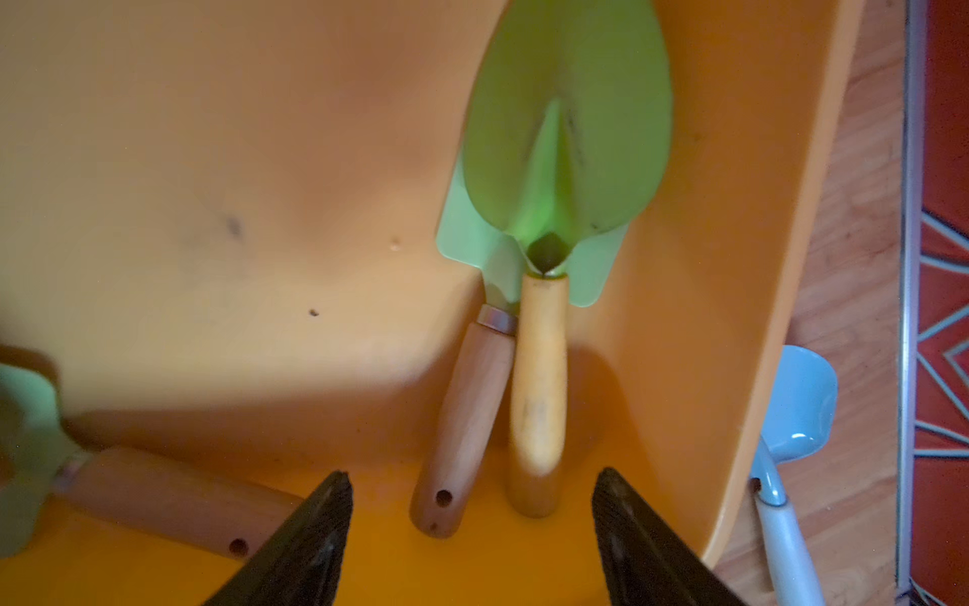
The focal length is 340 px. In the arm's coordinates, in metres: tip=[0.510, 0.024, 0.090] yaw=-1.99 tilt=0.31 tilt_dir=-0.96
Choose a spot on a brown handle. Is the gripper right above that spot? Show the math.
Brown handle: pixel (463, 419)
Going straight down, the gripper lands at: (458, 405)
Offset right in the image ~ 0.002 m
Offset up in the image ~ -0.005 m
Image right, in the arm's axes = (cos(yaw), sin(yaw)) = (cos(-1.99), sin(-1.99)) = (-0.407, -0.913)
Image up, in the arm's axes = (-sin(yaw), cos(yaw)) = (0.913, -0.407)
Move = offset right * image right + offset up * image up = 0.002 * (-0.407, -0.913) + (-0.005) * (0.913, -0.407) = (-0.005, 0.000) m
Target = tip + move = (0.510, 0.024) + (-0.005, 0.000) = (0.505, 0.024) m
Distance to move = sqrt((-0.005)**2 + 0.000**2) = 0.005 m
Lined up (within 0.02 m)? 0.005 < 0.02, so yes
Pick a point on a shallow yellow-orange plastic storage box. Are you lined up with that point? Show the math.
Shallow yellow-orange plastic storage box: pixel (209, 146)
Going straight down, the gripper lands at: (458, 405)
Offset right in the image ~ -0.086 m
Offset up in the image ~ 0.093 m
Image right, in the arm's axes = (cos(yaw), sin(yaw)) = (cos(-1.99), sin(-1.99)) = (-0.407, -0.913)
Image up, in the arm's axes = (-sin(yaw), cos(yaw)) = (0.913, -0.407)
Move = offset right * image right + offset up * image up = -0.086 * (-0.407, -0.913) + 0.093 * (0.913, -0.407) = (0.120, 0.041) m
Target = tip + move = (0.510, 0.024) + (0.120, 0.041) = (0.630, 0.065) m
Distance to move = sqrt(0.120**2 + 0.041**2) = 0.127 m
Lined up (within 0.02 m)? 0.127 >= 0.02, so no
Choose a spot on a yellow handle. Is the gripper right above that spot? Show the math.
Yellow handle: pixel (539, 377)
Going straight down, the gripper lands at: (458, 405)
Offset right in the image ~ 0.032 m
Offset up in the image ~ 0.013 m
Image right, in the arm's axes = (cos(yaw), sin(yaw)) = (cos(-1.99), sin(-1.99)) = (-0.407, -0.913)
Image up, in the arm's axes = (-sin(yaw), cos(yaw)) = (0.913, -0.407)
Move = offset right * image right + offset up * image up = 0.032 * (-0.407, -0.913) + 0.013 * (0.913, -0.407) = (-0.001, -0.035) m
Target = tip + move = (0.510, 0.024) + (-0.001, -0.035) = (0.509, -0.011) m
Distance to move = sqrt((-0.001)**2 + (-0.035)**2) = 0.035 m
Lined up (within 0.02 m)? 0.035 >= 0.02, so no
